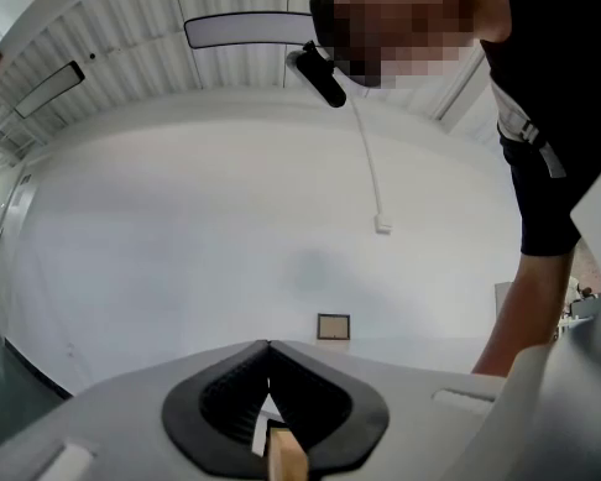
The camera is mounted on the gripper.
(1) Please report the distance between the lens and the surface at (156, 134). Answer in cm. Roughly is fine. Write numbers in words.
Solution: One hundred nine centimetres
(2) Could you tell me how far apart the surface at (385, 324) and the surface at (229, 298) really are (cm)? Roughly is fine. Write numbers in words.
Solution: Seventy-nine centimetres
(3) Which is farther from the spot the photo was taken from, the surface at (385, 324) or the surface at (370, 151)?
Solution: The surface at (370, 151)
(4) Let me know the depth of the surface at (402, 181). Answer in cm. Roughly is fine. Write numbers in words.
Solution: One hundred twenty-two centimetres
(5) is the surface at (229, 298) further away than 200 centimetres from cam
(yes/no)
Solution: No
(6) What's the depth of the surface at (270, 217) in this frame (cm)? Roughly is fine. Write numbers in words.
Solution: Ninety-eight centimetres
